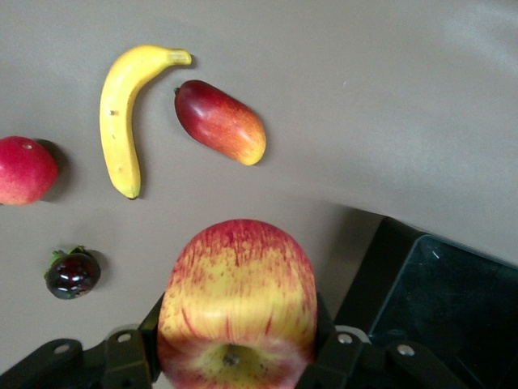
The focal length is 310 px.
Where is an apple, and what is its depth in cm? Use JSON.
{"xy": [238, 316], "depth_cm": 10.5}
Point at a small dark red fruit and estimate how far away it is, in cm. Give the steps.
Pixel: (73, 275)
Opposite edges: (68, 252), (77, 297)
Size in the image = √((77 − 68)² + (297 − 252)²) = 46 px
True size ≈ 5.8 cm
Depth = focal length × true size / size in the image = 310 × 5.8 / 46 = 39.1 cm
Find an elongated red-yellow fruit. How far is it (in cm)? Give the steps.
Pixel: (218, 121)
Opposite edges: (175, 96), (265, 148)
Size in the image = √((265 − 175)² + (148 − 96)²) = 104 px
True size ≈ 11.6 cm
Depth = focal length × true size / size in the image = 310 × 11.6 / 104 = 34.6 cm
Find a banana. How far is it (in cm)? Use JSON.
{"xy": [142, 62], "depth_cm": 35.2}
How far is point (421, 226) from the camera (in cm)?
44.0
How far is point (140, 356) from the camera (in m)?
0.098
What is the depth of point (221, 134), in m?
0.349
